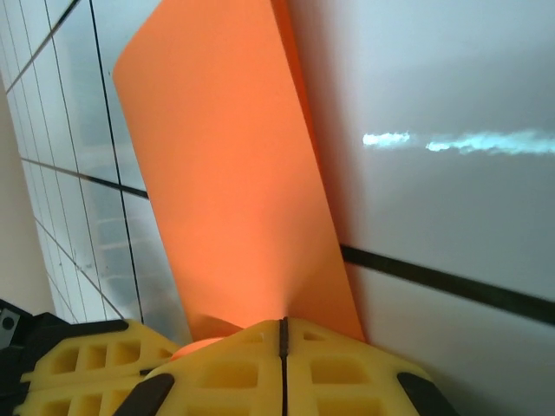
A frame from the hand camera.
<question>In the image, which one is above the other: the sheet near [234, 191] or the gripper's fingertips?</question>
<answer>The sheet near [234, 191] appears above the gripper's fingertips in the image.</answer>
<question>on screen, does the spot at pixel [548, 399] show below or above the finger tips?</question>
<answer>The spot at pixel [548, 399] appears below the finger tips in the photo.</answer>
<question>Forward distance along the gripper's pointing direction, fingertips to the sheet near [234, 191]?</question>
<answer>0.026m from the fingertips.</answer>
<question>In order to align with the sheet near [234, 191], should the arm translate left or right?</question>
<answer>That's left.</answer>
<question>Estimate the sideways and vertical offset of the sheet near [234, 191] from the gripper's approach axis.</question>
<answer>Move 0.015m left and 0.032m up.</answer>
